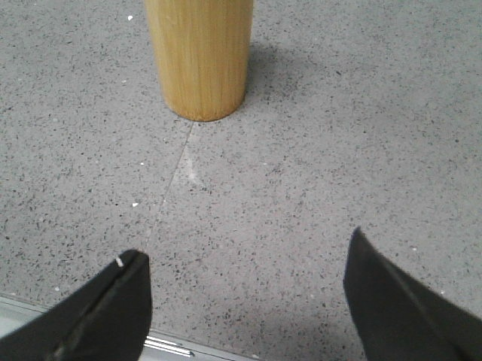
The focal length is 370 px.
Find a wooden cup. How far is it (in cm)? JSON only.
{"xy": [199, 56], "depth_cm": 27.5}
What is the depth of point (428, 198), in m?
0.309
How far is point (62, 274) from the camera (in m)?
0.268
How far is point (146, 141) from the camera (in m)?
0.328
